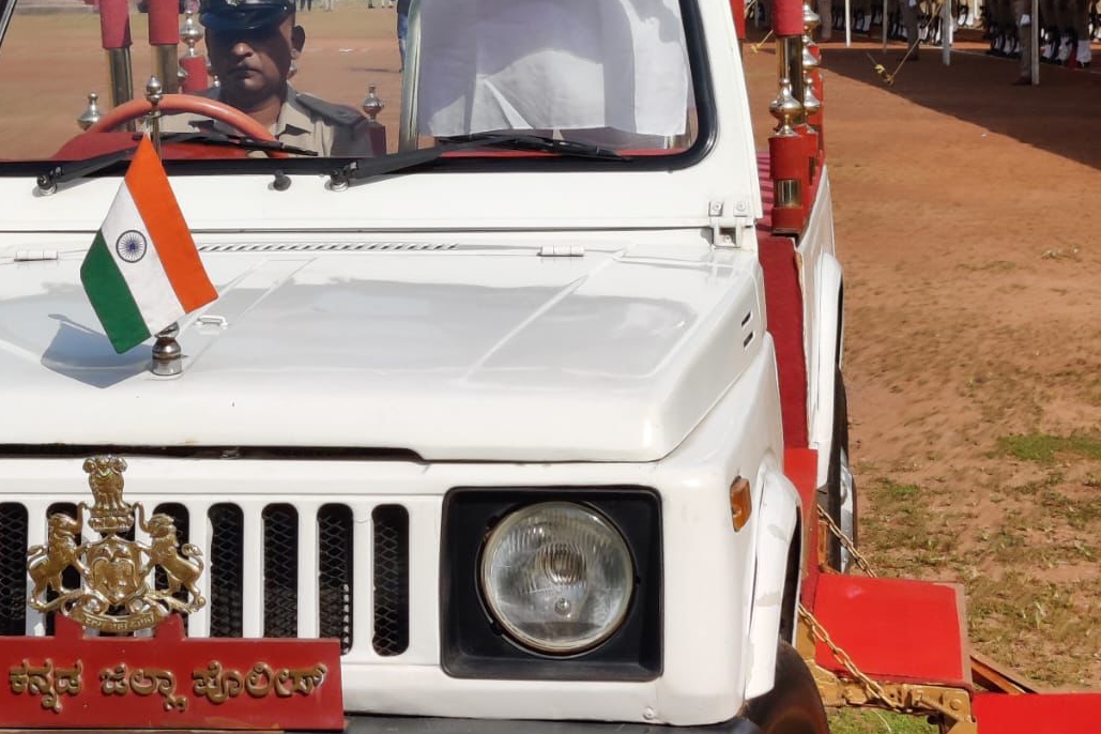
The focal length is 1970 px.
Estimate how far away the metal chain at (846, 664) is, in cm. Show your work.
Edges: (798, 604), (911, 713)
Physical span ≈ 23.9 cm
Span in pixels = sqrt((911 - 798)^2 + (713 - 604)^2) = 157 px
Distance from the camera = focal length * physical span / span in pixels = 1970 * 23.9 / 157 = 299.9 cm
